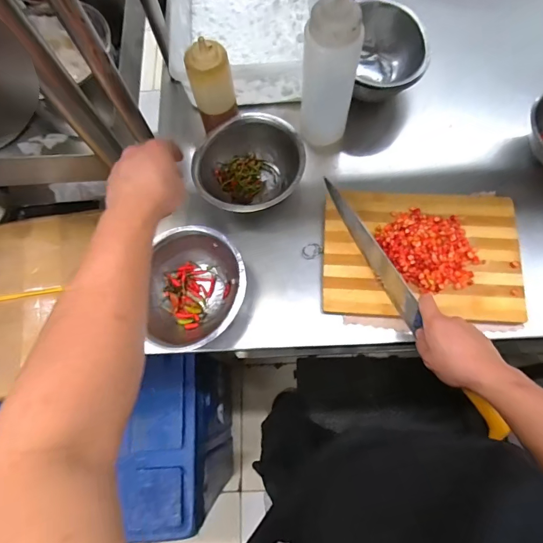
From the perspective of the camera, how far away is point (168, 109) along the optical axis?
2.395 feet

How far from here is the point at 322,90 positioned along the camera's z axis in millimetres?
560

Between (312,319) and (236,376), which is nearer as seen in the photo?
(312,319)

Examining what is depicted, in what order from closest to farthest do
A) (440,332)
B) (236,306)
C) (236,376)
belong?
(440,332) → (236,306) → (236,376)

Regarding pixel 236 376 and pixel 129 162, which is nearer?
pixel 129 162

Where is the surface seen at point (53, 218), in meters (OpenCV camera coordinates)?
(-0.388, -0.096, 0.689)

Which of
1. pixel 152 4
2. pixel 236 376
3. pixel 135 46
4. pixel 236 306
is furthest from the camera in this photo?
pixel 236 376

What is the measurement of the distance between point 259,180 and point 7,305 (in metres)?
0.467

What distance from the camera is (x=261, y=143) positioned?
25.55 inches

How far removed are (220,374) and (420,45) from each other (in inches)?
36.13

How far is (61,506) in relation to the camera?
8.84 inches

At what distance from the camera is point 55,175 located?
0.695m

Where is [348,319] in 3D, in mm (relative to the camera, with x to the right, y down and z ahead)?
(118, 72, 577)

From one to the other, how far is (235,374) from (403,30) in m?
1.086

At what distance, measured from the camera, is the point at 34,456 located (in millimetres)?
239

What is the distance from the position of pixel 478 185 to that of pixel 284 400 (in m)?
0.614

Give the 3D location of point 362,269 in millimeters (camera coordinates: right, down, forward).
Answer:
(140, -4, 581)

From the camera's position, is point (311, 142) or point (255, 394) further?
point (255, 394)

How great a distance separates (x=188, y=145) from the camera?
26.42 inches

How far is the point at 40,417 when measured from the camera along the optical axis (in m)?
0.254

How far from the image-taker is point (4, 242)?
0.680 m

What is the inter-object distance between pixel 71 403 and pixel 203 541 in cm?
117.7

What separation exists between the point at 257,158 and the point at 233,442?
3.285ft
